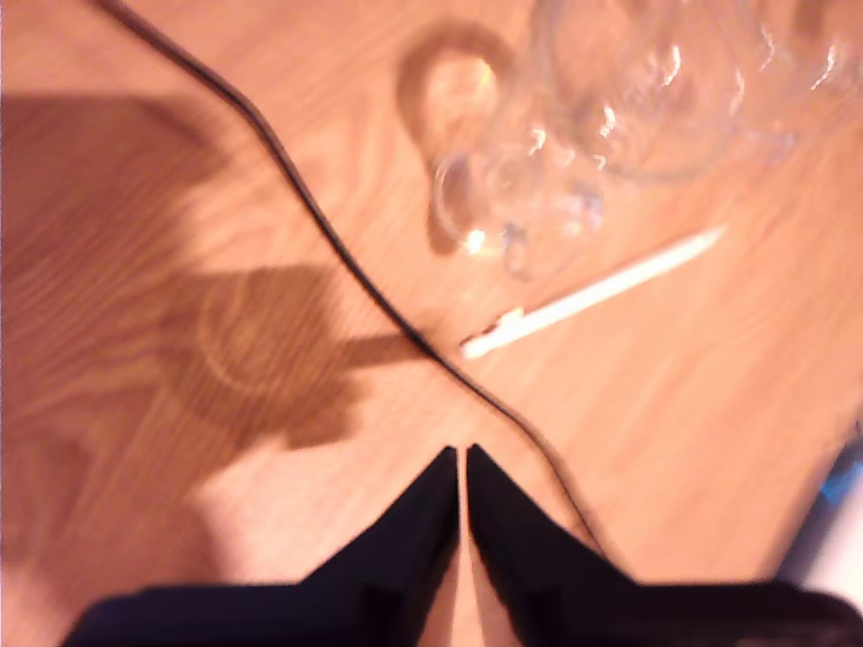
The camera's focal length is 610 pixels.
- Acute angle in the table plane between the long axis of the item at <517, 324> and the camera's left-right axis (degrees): 23°
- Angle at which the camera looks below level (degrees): 74°
